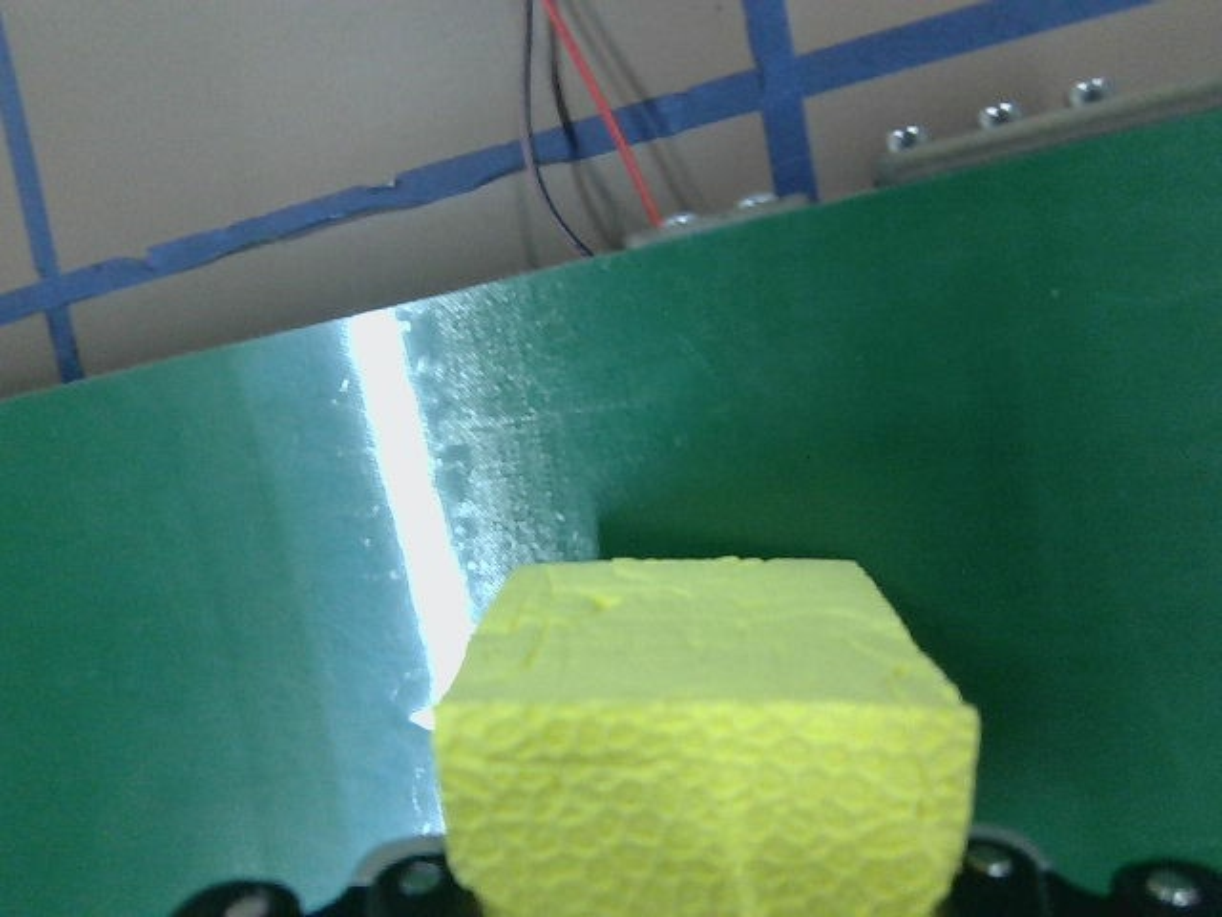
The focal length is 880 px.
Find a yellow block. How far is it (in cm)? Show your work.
Location: (673, 736)
Endpoints: (436, 738), (976, 738)
Span in pixels = 976 − 436 = 540 px
True span ≈ 6.5 cm
Depth = focal length × true span / span in pixels = 880 × 6.5 / 540 = 10.6 cm
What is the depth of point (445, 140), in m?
0.239
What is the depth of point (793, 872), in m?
0.109
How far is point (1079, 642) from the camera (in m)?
0.146
